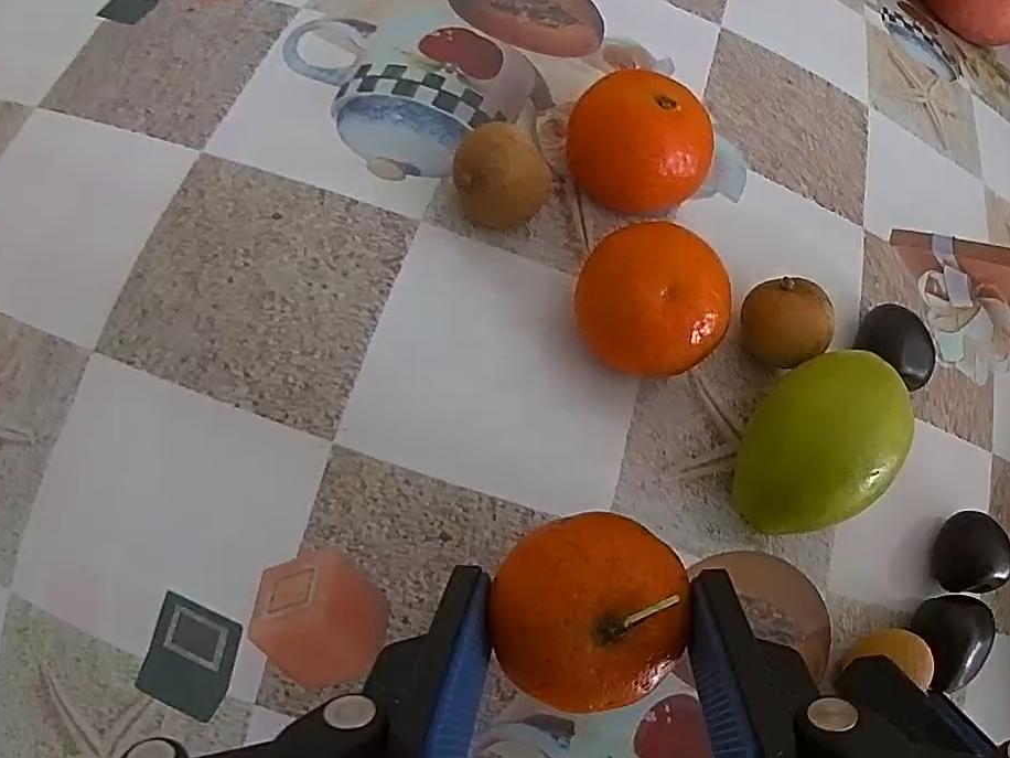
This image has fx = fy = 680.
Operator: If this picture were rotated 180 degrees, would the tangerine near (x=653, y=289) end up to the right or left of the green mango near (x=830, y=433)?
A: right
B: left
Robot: A
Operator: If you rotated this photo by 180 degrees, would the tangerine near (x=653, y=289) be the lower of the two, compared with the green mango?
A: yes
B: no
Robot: A
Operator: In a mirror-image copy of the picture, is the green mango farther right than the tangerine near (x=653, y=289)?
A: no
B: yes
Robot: A
